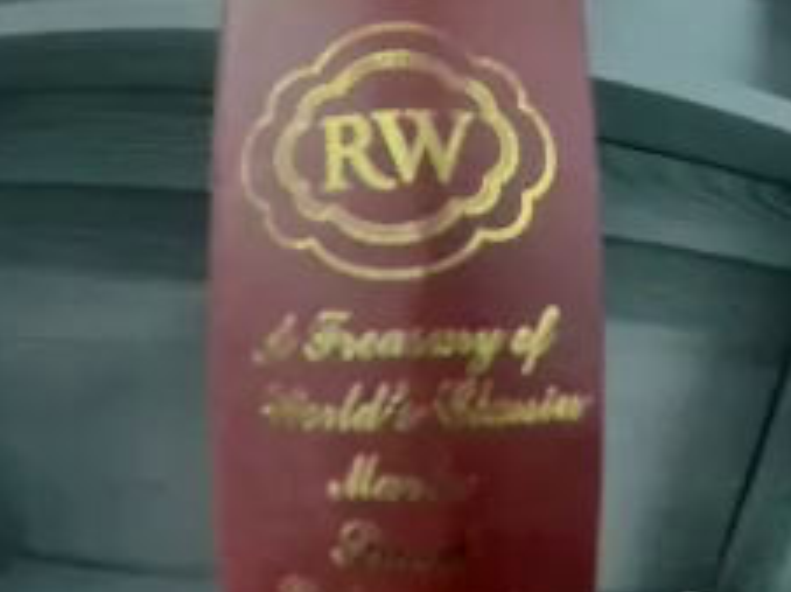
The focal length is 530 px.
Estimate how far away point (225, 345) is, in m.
0.07
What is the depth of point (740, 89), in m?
0.16
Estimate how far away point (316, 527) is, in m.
0.06
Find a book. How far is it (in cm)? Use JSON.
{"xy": [404, 288], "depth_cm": 6.1}
